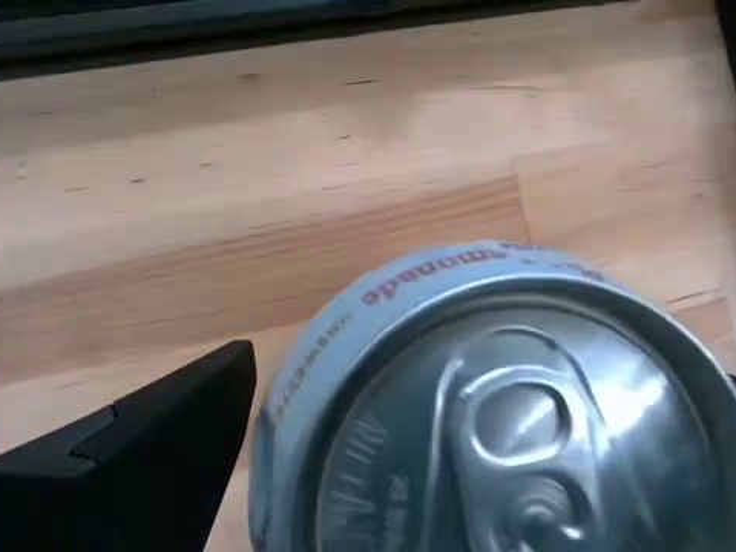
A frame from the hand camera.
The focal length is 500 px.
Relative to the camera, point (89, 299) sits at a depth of 17 cm.
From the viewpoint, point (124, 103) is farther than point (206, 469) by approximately 9 cm.
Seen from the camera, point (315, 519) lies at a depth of 6 cm.
